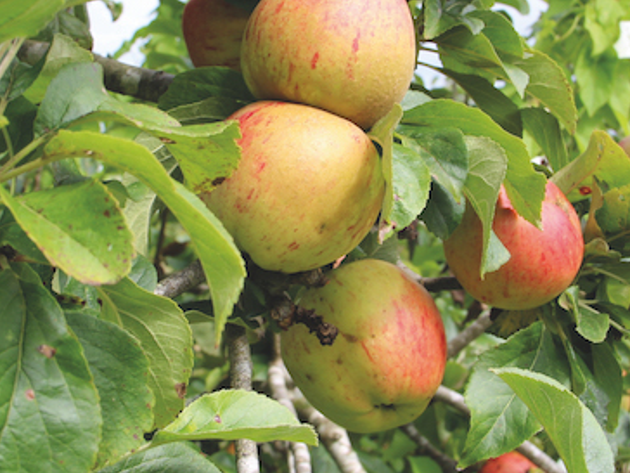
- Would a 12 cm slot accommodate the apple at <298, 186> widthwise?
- yes
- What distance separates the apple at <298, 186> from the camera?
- I'd estimate 39.8 cm.
